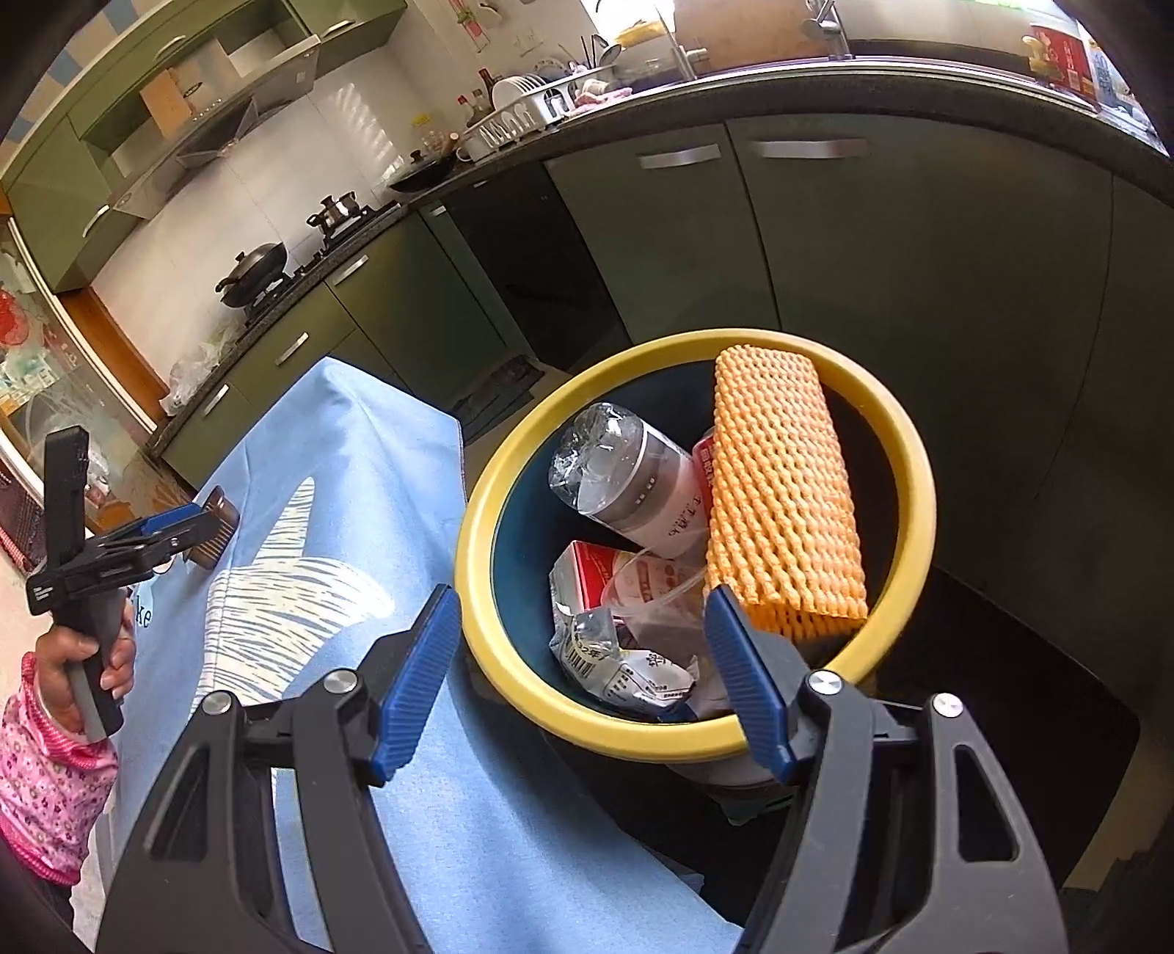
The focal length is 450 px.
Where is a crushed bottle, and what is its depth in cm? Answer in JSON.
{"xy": [624, 478], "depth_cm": 24.2}
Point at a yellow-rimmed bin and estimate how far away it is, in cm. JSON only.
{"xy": [513, 456], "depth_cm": 26.6}
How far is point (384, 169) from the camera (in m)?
1.501
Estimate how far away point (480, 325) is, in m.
1.602
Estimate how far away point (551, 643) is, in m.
0.226
